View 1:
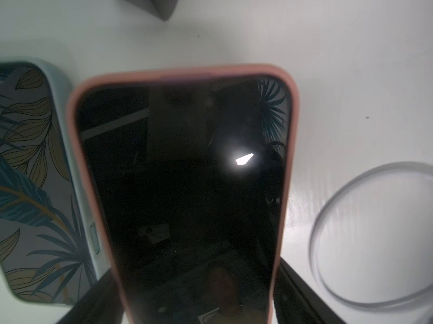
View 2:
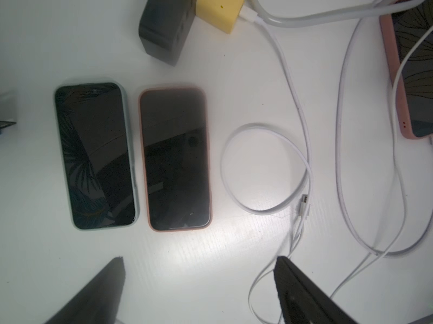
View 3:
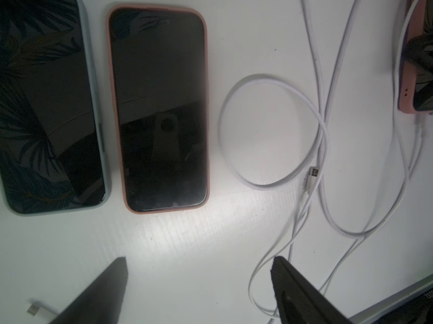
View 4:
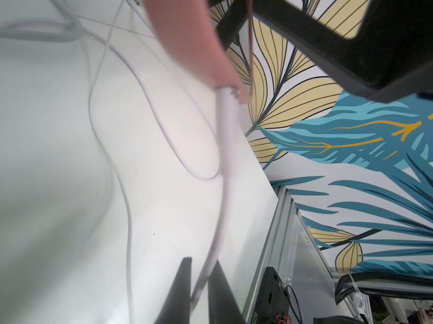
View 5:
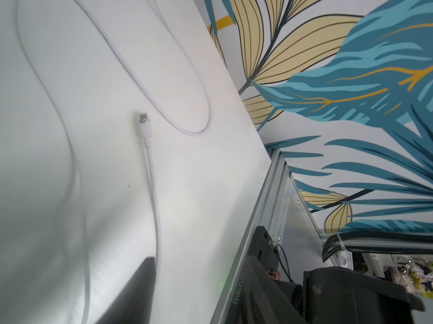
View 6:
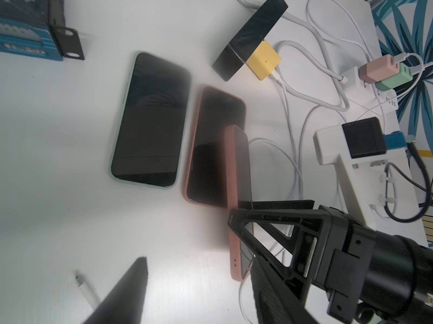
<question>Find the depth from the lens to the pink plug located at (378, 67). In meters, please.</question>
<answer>0.374</answer>
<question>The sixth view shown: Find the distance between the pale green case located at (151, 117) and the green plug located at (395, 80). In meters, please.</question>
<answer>0.485</answer>
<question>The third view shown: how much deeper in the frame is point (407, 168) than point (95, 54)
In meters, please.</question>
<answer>0.110</answer>
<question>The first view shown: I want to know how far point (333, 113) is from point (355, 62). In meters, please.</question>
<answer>0.022</answer>
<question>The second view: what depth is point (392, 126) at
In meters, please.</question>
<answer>0.241</answer>
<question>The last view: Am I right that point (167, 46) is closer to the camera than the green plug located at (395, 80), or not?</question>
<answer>yes</answer>
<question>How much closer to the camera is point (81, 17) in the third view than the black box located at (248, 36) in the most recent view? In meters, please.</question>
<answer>0.125</answer>
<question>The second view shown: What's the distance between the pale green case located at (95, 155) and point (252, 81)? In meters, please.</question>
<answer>0.190</answer>
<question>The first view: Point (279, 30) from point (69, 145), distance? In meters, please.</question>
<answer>0.115</answer>
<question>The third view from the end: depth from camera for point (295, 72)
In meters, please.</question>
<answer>0.370</answer>
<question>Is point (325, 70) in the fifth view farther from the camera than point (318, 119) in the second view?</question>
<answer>yes</answer>
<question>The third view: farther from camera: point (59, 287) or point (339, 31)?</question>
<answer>point (339, 31)</answer>
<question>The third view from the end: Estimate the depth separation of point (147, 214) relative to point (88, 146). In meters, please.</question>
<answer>0.026</answer>
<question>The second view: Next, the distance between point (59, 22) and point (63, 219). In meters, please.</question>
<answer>0.202</answer>
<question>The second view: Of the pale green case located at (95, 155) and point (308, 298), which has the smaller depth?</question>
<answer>point (308, 298)</answer>
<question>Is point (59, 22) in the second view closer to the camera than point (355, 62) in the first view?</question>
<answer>no</answer>
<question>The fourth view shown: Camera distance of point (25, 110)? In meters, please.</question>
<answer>0.132</answer>
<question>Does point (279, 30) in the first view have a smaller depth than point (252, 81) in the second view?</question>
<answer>yes</answer>
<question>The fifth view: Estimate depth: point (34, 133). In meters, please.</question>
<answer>0.115</answer>
